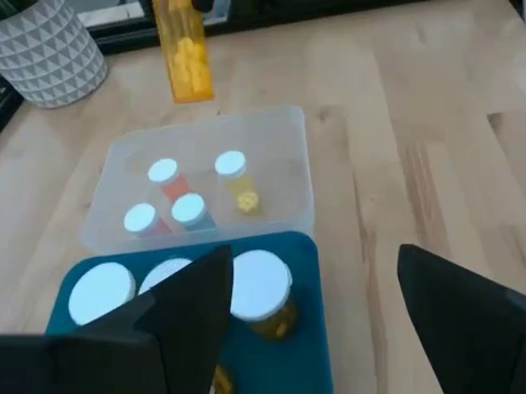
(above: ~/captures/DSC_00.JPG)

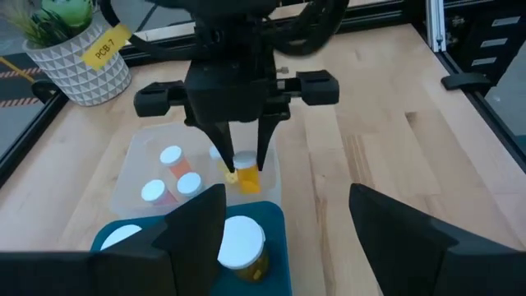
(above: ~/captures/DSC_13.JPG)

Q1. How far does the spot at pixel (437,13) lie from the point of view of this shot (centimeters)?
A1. 45.2 cm.

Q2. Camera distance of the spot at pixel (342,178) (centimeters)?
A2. 32.7 cm.

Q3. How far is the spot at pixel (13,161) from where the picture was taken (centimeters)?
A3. 44.5 cm.

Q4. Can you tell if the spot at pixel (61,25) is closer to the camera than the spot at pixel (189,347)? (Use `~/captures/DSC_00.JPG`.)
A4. Nope.

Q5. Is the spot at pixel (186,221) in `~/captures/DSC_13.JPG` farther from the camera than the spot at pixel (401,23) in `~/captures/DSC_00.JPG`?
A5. Nope.

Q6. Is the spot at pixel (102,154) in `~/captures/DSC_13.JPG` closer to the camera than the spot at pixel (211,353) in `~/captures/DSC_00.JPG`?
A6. Nope.

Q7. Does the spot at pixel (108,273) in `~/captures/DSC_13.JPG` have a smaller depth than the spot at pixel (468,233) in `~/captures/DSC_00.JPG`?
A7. Yep.

